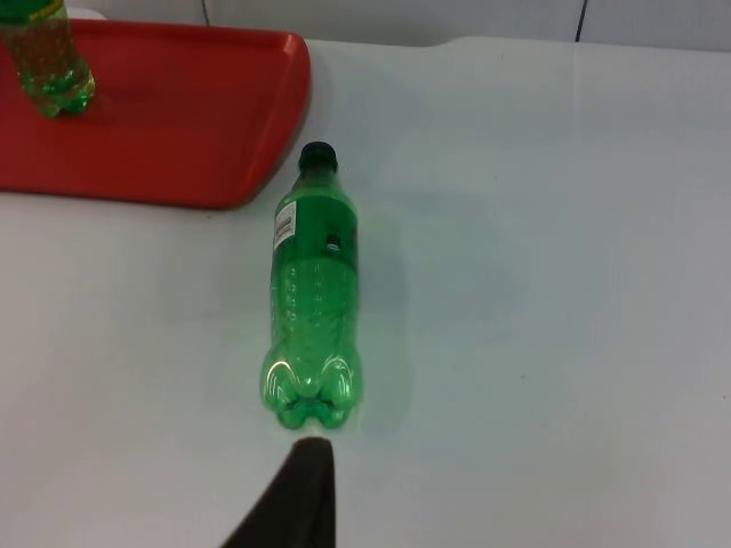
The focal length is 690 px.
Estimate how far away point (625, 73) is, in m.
0.683
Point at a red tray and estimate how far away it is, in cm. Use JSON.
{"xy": [191, 120], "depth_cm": 64.0}
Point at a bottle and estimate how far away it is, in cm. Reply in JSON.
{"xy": [311, 371], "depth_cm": 40.7}
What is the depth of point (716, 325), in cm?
48.6
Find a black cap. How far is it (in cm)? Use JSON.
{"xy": [318, 154], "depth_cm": 54.6}
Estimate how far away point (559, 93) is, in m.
0.665
